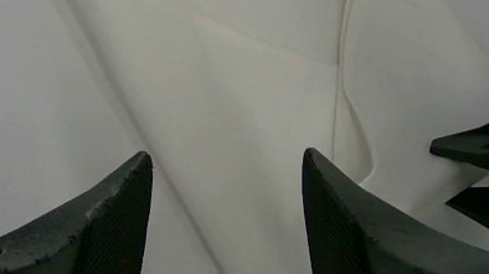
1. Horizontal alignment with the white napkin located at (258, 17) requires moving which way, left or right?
Right, as far as I can tell.
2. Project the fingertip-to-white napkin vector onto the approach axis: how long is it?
It's 0.165 m.
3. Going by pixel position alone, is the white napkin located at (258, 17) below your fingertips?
No.
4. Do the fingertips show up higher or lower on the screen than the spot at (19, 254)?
In the image, the fingertips appear higher than the spot at (19, 254).
